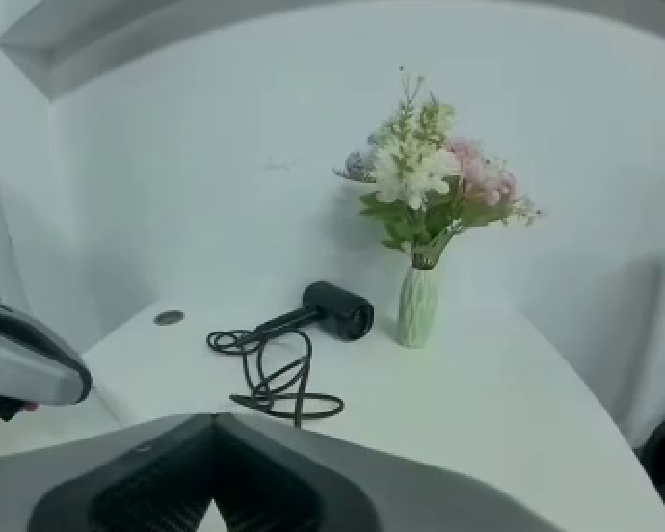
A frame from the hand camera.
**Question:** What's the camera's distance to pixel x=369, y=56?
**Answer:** 18.7 inches.

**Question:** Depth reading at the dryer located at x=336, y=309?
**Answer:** 19.3 inches.

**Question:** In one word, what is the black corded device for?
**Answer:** Drying

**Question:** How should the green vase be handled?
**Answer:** Grip gently, keep it upright

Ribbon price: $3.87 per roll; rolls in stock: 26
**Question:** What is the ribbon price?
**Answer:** $3.87 per roll

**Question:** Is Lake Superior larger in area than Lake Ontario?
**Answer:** Yes, Lake Superior has a much larger surface area than Lake Ontario.

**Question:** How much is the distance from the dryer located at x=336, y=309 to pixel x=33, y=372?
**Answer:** 16.7 inches.

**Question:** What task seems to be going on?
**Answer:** Probably handling the hair dryer

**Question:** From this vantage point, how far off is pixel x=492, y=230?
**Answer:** 22.0 inches.

